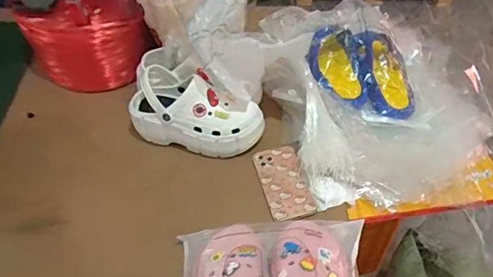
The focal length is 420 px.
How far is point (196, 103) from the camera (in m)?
0.77
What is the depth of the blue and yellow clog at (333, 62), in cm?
86.9
